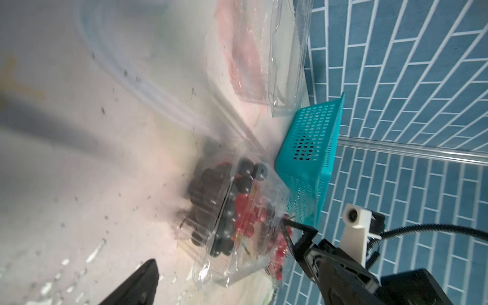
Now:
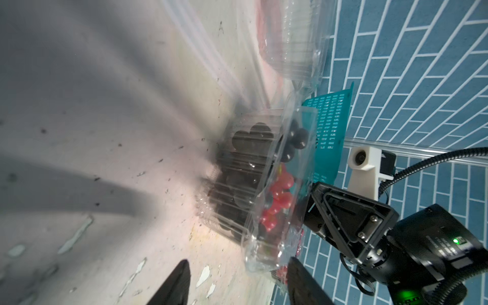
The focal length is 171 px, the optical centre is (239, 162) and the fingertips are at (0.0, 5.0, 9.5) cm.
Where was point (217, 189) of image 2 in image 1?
[189, 219]
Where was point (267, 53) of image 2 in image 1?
[243, 91]
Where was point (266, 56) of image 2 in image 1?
[242, 94]
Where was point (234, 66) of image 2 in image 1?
[208, 114]
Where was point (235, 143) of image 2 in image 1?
[203, 180]
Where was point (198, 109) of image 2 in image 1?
[178, 155]
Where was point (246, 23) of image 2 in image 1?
[218, 77]
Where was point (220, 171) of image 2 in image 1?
[191, 203]
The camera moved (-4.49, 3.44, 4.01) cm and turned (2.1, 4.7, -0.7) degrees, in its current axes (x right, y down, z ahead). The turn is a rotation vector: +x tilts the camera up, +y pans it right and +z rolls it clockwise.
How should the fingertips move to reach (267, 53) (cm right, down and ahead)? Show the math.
In image 1: (243, 91)
Lens distortion: small
Corrected for the turn = (243, 91) rotated by (-2.1, -4.7, 0.7) degrees = (230, 98)
Shift in y = 98 − 53 = 45 px
Pixels from centre = 98 − 162 = -64 px
Depth = (focal length × move down − pixels from centre × move ahead) ÷ shift = (171 × 3.44 − (-64) × 4.01) ÷ 45 = (588.24 − (-256.64)) ÷ 45 = 844.88 ÷ 45 = 18.8 cm
Right of the camera ≈ 3.1 cm
Down from the camera ≈ -11.2 cm
From the fingertips = (right, down, depth) − fingertips = (3.1, -11.2, 18.8) − (0.0, 5.0, 9.5) = (3.1, -16.2, 9.3) cm
Between the fingers? no
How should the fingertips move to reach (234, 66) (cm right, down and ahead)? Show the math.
In image 1: (208, 114)
Lens distortion: small
Corrected for the turn = (208, 114) rotated by (-2.1, -4.7, 0.7) degrees = (194, 119)
Shift in y = 119 − 66 = 53 px
Pixels from centre = 119 − 162 = -43 px
Depth = (focal length × move down − pixels from centre × move ahead) ÷ shift = (171 × 3.44 − (-43) × 4.01) ÷ 53 = (588.24 − (-172.43)) ÷ 53 = 760.67 ÷ 53 = 14.4 cm
Right of the camera ≈ -0.4 cm
Down from the camera ≈ -7.6 cm
From the fingertips = (right, down, depth) − fingertips = (-0.4, -7.6, 14.4) − (0.0, 5.0, 9.5) = (-0.4, -12.6, 4.9) cm
Between the fingers? no
